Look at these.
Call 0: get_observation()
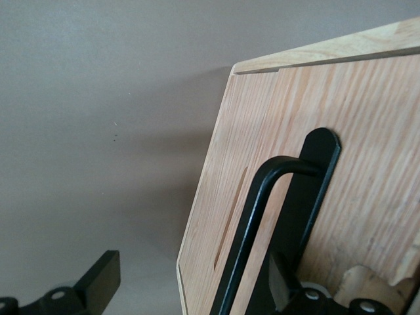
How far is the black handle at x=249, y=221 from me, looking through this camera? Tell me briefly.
It's about 13.5 cm away.
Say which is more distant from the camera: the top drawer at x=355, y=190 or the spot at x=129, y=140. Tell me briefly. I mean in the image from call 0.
The spot at x=129, y=140, I'd say.
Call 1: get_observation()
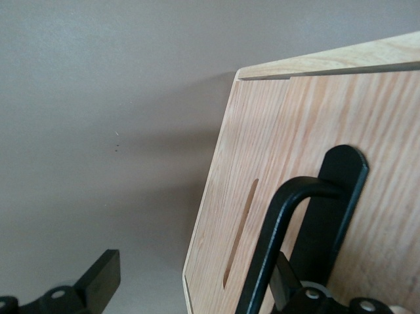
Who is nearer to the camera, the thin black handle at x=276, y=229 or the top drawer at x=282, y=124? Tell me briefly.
The thin black handle is closest.
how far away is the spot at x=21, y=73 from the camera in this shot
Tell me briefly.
Roughly 29.1 cm from the viewpoint.
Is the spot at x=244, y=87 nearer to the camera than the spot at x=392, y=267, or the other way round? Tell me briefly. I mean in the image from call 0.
The spot at x=392, y=267 is nearer.
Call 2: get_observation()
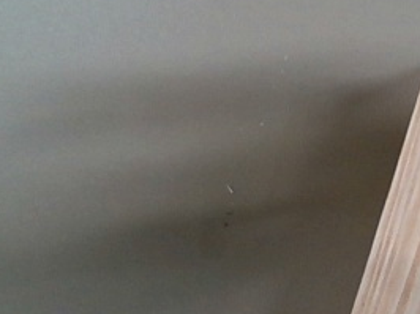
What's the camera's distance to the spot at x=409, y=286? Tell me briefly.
Somewhere near 20.8 cm.
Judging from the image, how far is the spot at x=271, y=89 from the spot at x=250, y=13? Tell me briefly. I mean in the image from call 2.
~4.6 cm
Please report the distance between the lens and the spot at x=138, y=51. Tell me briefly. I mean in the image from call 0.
33.0 cm, roughly.
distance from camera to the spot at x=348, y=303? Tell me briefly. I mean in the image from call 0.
I'd estimate 11.5 cm.
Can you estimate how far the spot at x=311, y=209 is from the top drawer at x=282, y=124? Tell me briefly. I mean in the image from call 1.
Looks like 8.0 cm.
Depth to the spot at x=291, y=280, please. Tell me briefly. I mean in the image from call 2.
Roughly 40.8 cm from the viewpoint.
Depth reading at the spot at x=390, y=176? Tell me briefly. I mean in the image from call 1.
Close to 10.7 cm.
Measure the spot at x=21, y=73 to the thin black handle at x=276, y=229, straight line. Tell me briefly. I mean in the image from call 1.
They're about 33.0 cm apart.
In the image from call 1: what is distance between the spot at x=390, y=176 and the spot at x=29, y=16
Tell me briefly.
About 36.5 cm.
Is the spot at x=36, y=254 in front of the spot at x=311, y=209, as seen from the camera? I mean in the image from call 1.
nope
